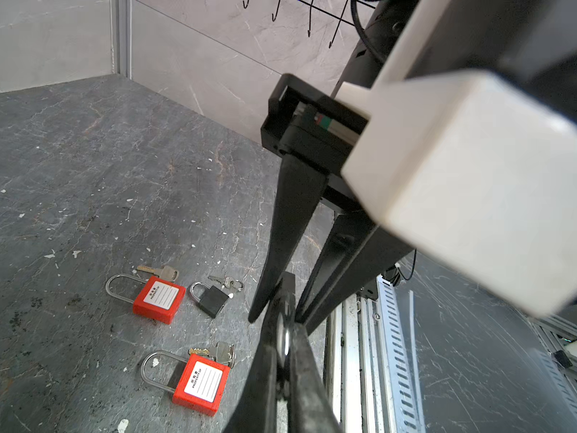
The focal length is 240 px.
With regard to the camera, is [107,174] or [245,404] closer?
[245,404]

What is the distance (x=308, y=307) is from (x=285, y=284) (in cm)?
1.7

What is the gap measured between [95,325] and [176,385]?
0.355 feet

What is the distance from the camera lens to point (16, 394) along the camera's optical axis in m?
0.213

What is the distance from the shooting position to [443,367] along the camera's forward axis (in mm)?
408

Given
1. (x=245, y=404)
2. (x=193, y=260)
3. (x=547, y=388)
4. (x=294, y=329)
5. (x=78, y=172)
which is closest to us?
(x=245, y=404)

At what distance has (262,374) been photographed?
0.071 m

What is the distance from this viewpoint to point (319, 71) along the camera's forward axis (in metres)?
0.651

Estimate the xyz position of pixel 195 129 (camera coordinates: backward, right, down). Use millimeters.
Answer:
(-629, -246, -216)

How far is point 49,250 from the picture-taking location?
0.977 ft

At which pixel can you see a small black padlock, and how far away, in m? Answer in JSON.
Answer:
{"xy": [214, 300], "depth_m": 0.327}

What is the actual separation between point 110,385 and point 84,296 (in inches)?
3.97

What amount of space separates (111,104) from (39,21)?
0.587ft

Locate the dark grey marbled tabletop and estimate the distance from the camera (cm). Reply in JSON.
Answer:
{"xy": [51, 169], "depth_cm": 37.7}

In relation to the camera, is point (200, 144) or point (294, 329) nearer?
point (294, 329)

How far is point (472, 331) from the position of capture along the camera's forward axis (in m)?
0.496

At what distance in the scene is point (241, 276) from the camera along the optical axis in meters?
0.381

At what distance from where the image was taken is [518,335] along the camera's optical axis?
1.789ft

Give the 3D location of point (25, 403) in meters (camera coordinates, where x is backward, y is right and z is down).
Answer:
(-0.212, -0.225, 0.150)
